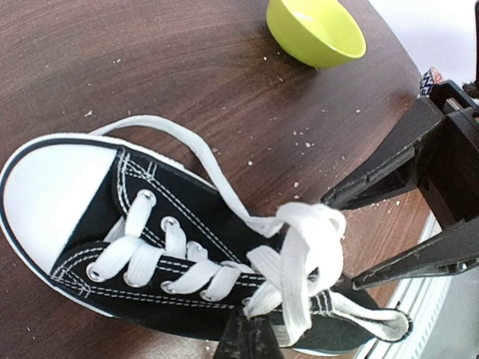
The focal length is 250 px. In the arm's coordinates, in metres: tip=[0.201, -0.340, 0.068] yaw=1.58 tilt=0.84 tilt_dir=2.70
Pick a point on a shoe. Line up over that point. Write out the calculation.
Shoe: pixel (157, 248)
Going straight down, the gripper lands at: (248, 317)
Error right in the picture ≈ -0.035 m
Error up in the picture ≈ 0.027 m
Picture right, in the arm's axes = (cos(yaw), sin(yaw)) = (cos(1.58), sin(1.58)) = (-0.009, 1.000)
Picture up, in the arm's axes = (-sin(yaw), cos(yaw)) = (-1.000, -0.009)
Move = error right * picture right + error up * picture up = -0.035 * (-0.009, 1.000) + 0.027 * (-1.000, -0.009) = (-0.027, -0.035) m
Target = tip + move = (0.201, -0.340) + (-0.027, -0.035) = (0.174, -0.375) m
Length of the move = sqrt((-0.027)^2 + (-0.035)^2) = 0.044 m
Already lined up (within 0.02 m)? 0.044 >= 0.02, so no
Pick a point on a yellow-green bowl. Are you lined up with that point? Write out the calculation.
Yellow-green bowl: pixel (319, 39)
Going straight down, the gripper lands at: (248, 317)
Error right in the picture ≈ 0.065 m
Error up in the picture ≈ 0.191 m
Picture right, in the arm's axes = (cos(yaw), sin(yaw)) = (cos(1.58), sin(1.58)) = (-0.009, 1.000)
Picture up, in the arm's axes = (-sin(yaw), cos(yaw)) = (-1.000, -0.009)
Move = error right * picture right + error up * picture up = 0.065 * (-0.009, 1.000) + 0.191 * (-1.000, -0.009) = (-0.192, 0.063) m
Target = tip + move = (0.201, -0.340) + (-0.192, 0.063) = (0.009, -0.277) m
Length of the move = sqrt((-0.192)^2 + 0.063^2) = 0.202 m
Lined up (within 0.02 m)? 0.202 >= 0.02, so no
